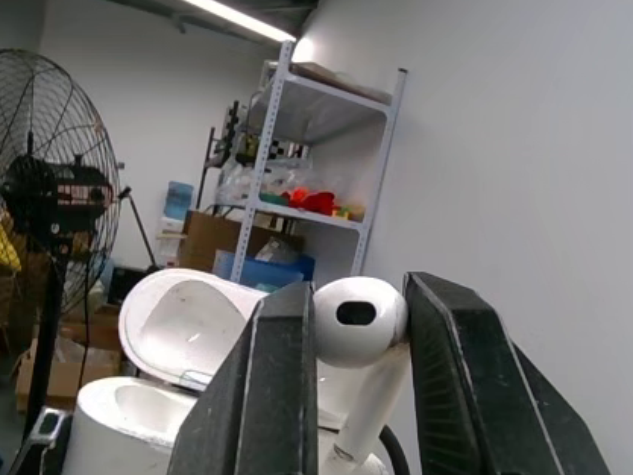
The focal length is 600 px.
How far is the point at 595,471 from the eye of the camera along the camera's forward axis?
0.060m

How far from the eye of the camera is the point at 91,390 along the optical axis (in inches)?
5.12

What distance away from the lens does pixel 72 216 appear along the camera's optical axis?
3.294 ft

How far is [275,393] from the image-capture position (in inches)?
2.60

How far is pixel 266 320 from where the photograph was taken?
7.9cm

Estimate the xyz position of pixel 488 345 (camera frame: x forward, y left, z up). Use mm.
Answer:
(71, -21, -13)

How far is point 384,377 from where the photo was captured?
106 millimetres

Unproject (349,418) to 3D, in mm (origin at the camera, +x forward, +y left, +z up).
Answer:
(112, -6, -35)

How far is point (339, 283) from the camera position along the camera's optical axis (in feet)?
0.332

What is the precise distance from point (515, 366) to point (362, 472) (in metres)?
0.063

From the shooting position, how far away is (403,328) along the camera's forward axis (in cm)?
9.7

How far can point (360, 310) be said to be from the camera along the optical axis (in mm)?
99

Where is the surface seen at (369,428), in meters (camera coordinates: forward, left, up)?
(0.111, -0.010, -0.037)
